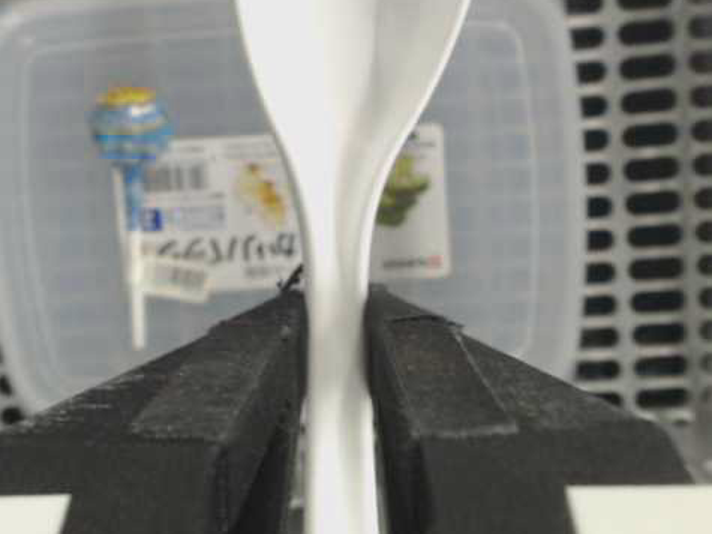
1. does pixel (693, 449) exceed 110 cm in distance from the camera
No
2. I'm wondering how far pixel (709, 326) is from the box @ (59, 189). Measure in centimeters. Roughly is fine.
28 cm
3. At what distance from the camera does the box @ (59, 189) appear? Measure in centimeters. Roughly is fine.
34 cm
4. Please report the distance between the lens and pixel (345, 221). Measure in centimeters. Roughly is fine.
16 cm
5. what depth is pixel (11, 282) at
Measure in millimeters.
339 mm
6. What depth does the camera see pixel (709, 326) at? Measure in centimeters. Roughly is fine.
43 cm
